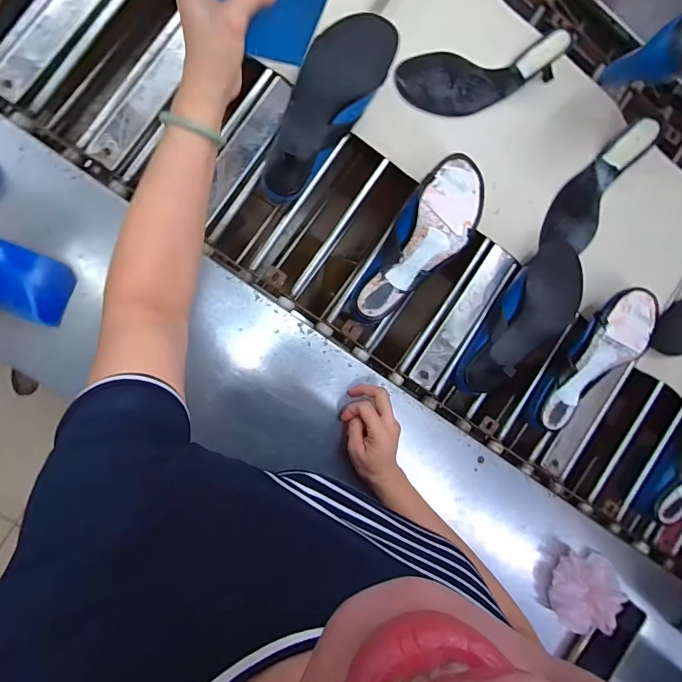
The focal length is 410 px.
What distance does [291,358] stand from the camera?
55.2cm

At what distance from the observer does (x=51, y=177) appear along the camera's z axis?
484 mm

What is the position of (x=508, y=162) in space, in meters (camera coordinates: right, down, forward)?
(0.258, -0.275, 0.629)

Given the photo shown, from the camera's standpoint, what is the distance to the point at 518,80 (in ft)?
1.99

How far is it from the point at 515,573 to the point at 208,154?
71.6cm

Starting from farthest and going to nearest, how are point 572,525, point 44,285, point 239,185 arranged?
point 572,525 → point 239,185 → point 44,285

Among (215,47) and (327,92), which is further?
(327,92)

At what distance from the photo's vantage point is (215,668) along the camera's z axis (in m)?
0.26

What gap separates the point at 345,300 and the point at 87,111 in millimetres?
417

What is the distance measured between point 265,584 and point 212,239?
432 millimetres

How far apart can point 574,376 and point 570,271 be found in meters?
0.16

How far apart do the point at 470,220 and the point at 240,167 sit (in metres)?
0.32

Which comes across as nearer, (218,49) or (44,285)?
(218,49)

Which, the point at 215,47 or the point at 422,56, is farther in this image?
the point at 422,56

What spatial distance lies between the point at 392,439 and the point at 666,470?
0.53 metres

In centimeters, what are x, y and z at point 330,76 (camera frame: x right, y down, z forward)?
(-1.3, -33.4, 51.4)

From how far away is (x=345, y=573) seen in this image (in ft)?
0.99

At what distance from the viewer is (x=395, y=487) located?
1.716ft

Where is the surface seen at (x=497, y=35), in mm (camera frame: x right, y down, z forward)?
(235, -457, 608)

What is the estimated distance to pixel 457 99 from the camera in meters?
0.61

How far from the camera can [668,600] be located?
0.71 m

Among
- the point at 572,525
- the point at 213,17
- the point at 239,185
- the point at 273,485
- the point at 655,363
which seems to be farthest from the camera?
the point at 655,363

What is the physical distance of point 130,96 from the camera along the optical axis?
1.746ft
